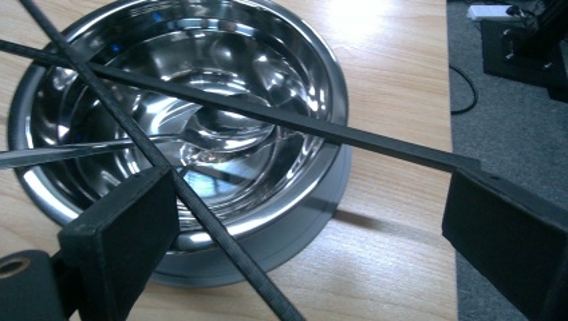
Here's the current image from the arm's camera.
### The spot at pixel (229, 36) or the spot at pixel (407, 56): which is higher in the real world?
spot at pixel (229, 36)

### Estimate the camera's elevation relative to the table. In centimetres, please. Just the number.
14.9

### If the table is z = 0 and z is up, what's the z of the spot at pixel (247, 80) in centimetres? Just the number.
1.7

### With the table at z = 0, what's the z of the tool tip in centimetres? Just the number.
4.6

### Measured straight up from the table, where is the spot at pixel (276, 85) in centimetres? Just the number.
2.2

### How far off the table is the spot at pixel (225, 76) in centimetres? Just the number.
1.6

